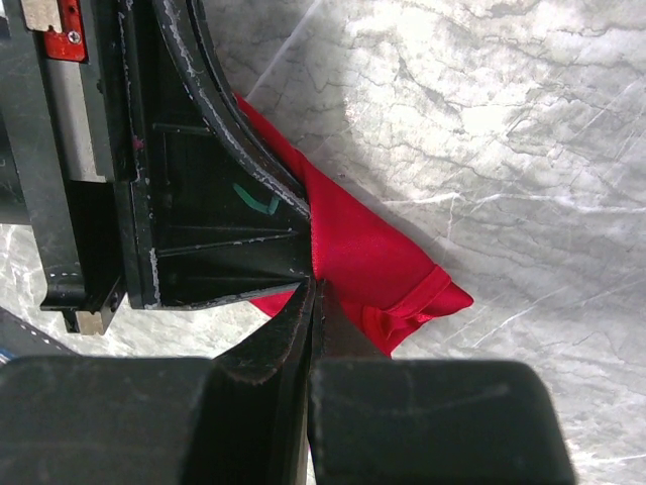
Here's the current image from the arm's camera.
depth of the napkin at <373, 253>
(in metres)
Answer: ~0.151 m
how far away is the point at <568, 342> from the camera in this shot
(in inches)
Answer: ~6.4 in
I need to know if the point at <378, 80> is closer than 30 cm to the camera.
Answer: Yes
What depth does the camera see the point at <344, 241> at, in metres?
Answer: ~0.146 m
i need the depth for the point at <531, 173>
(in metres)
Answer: ~0.137 m
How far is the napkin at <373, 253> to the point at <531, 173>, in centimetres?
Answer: ~6.2 cm
